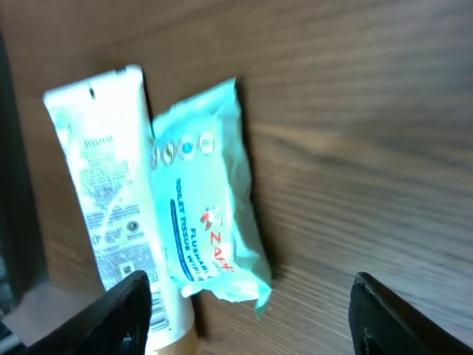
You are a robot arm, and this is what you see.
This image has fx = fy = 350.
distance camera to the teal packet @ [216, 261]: 19 centimetres.
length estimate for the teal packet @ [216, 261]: 12 centimetres.
